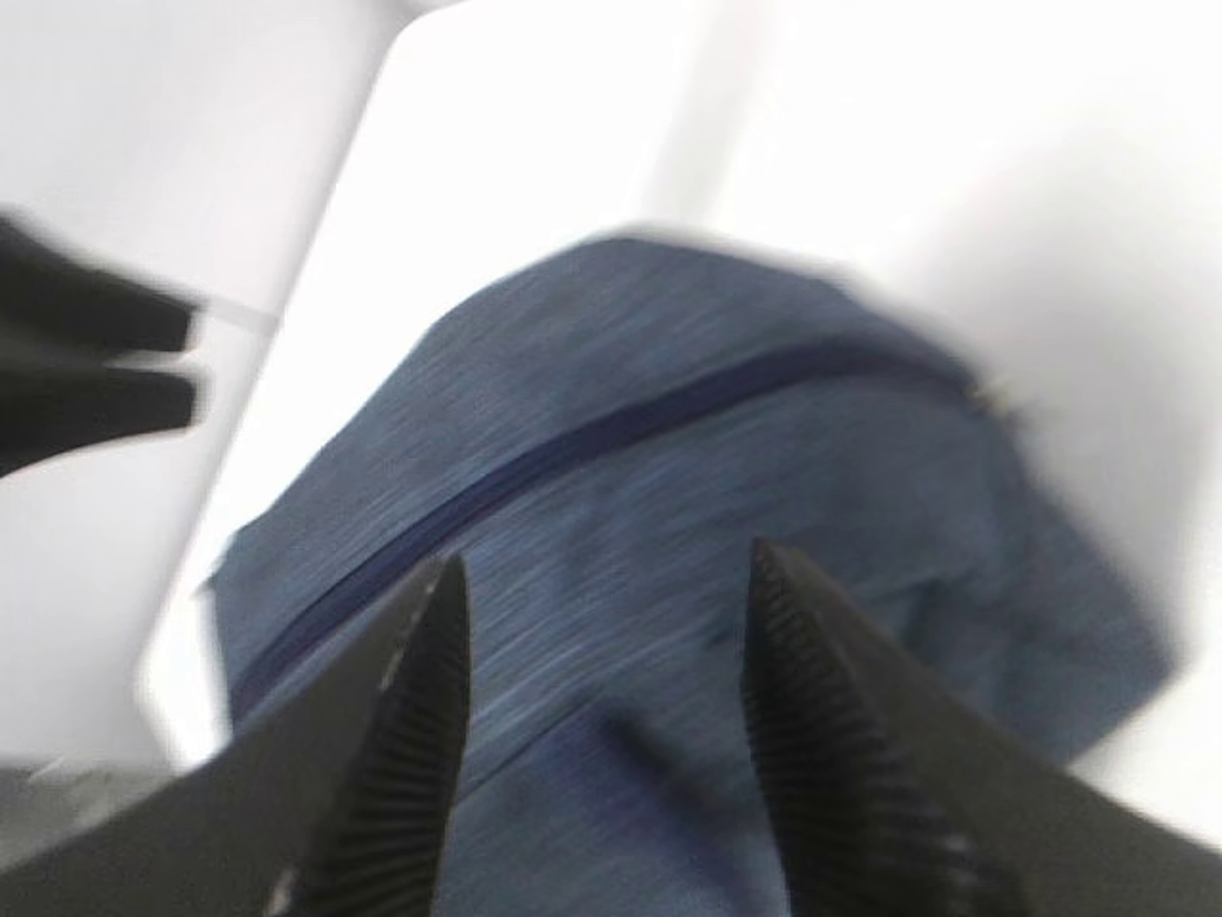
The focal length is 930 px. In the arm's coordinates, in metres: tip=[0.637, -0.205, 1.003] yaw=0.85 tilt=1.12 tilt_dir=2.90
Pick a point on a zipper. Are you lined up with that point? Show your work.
Zipper: pixel (573, 461)
Going straight down, the gripper lands at: (1152, 784)
Offset right in the image ≈ -0.043 m
Offset up in the image ≈ 0.050 m
Image right, in the arm's axes = (cos(yaw), sin(yaw)) = (cos(0.85), sin(0.85)) = (0.660, 0.751)
Image up, in the arm's axes = (-sin(yaw), cos(yaw)) = (-0.751, 0.660)
Move = offset right × image right + offset up × image up = -0.043 × (0.660, 0.751) + 0.050 × (-0.751, 0.660) = (-0.066, 0.001) m
Goal = tip + move = (0.637, -0.205) + (-0.066, 0.001) = (0.571, -0.204) m
Length of the move = √((-0.066)² + 0.001²) = 0.066 m
Lined up (within 0.02 m)? 0.066 ≥ 0.02, so no
